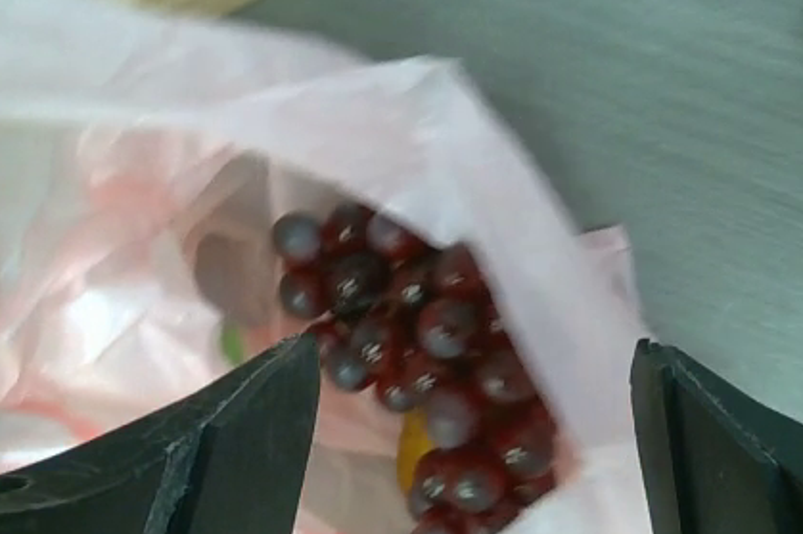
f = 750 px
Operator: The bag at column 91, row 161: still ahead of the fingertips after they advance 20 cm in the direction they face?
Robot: Nope
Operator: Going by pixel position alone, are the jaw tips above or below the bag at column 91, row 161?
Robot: Below
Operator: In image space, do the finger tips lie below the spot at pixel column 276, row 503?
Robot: Nope
